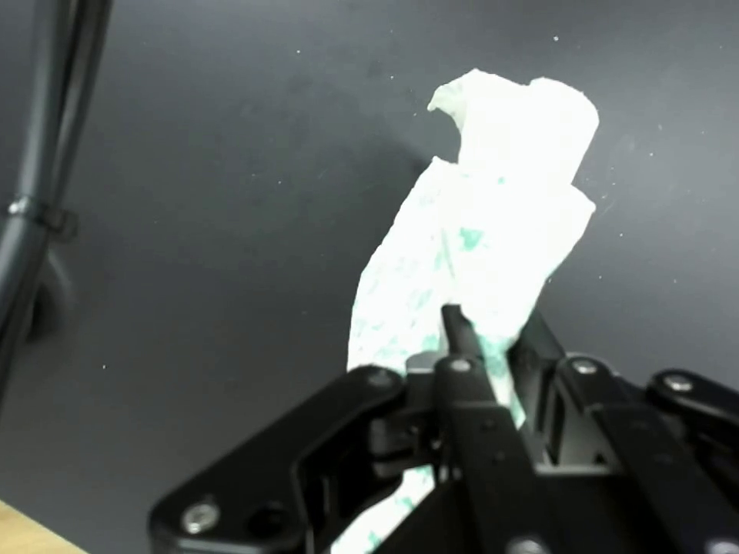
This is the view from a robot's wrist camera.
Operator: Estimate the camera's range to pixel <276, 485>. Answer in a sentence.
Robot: I'd say 4 inches.
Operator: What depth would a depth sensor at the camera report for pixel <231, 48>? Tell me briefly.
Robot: About 15 inches from the camera.
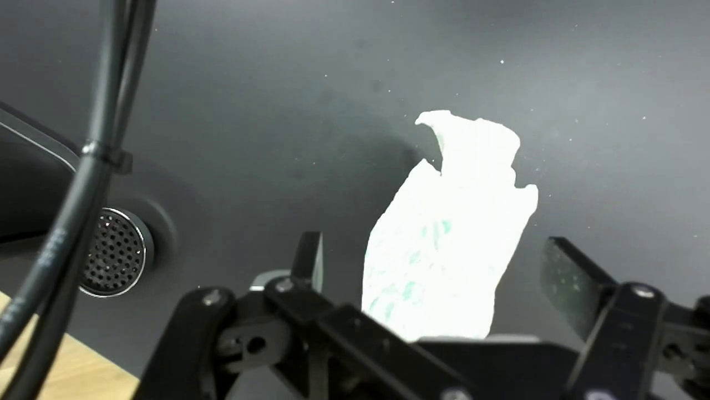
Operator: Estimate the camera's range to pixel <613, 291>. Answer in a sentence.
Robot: I'd say 5 inches.
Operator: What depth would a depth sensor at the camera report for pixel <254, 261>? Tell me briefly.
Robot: About 17 inches from the camera.
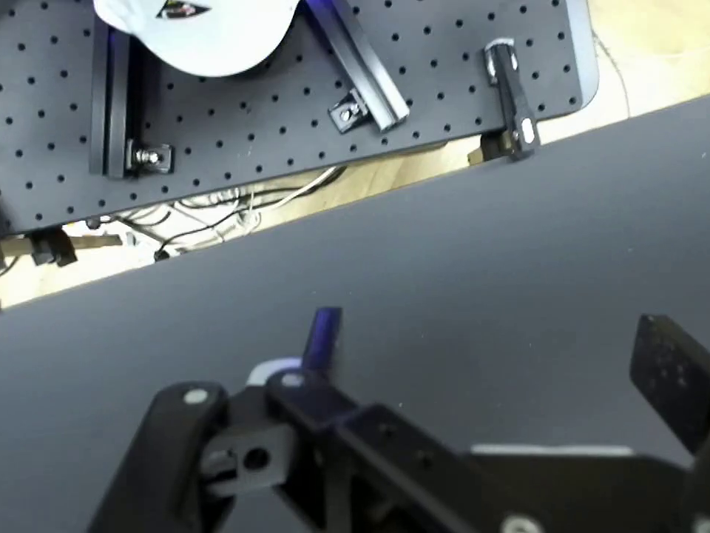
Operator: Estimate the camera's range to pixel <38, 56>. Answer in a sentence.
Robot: I'd say 21 inches.
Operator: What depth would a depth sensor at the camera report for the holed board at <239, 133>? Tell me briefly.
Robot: About 21 inches from the camera.
